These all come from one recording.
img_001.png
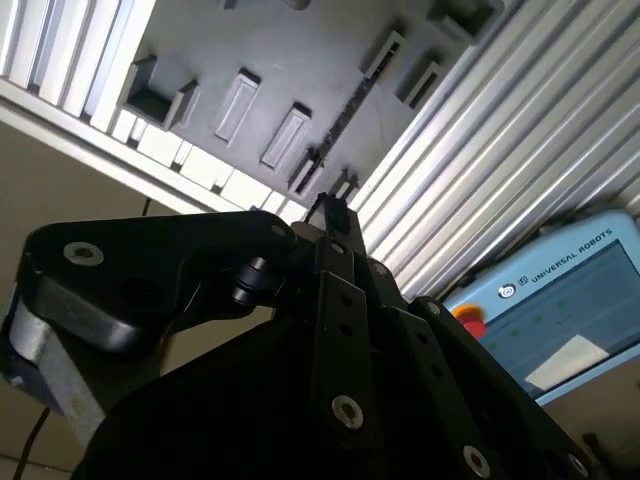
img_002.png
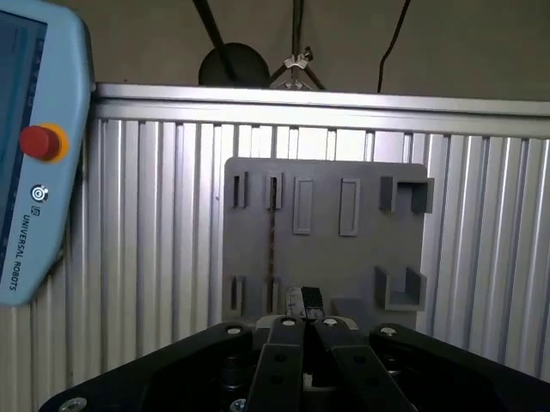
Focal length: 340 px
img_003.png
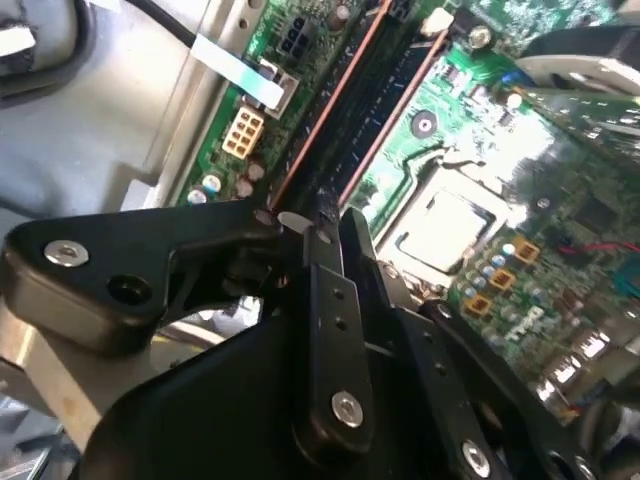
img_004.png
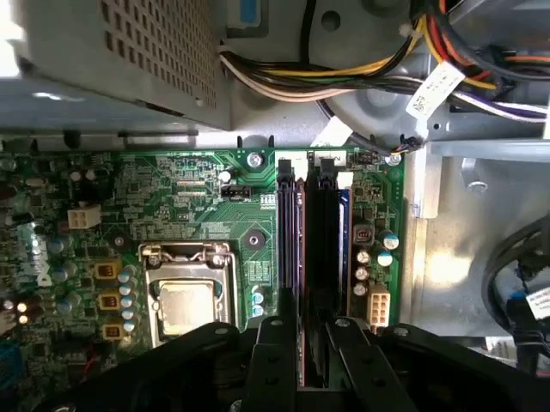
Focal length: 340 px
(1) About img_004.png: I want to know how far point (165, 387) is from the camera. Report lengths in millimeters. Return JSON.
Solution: {"value_mm": 85}
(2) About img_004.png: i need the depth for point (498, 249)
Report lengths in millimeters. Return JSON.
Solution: {"value_mm": 199}
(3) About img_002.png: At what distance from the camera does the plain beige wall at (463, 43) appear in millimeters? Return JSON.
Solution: {"value_mm": 1070}
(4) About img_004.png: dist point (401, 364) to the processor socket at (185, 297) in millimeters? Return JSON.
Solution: {"value_mm": 125}
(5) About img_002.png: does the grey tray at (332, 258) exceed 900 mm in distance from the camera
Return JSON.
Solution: {"value": false}
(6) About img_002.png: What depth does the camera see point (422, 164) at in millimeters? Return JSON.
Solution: {"value_mm": 347}
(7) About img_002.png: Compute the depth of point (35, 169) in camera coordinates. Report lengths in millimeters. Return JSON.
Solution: {"value_mm": 321}
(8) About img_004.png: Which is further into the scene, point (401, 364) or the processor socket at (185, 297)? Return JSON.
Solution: {"value": "processor socket at (185, 297)"}
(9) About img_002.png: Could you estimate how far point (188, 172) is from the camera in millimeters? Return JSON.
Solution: {"value_mm": 357}
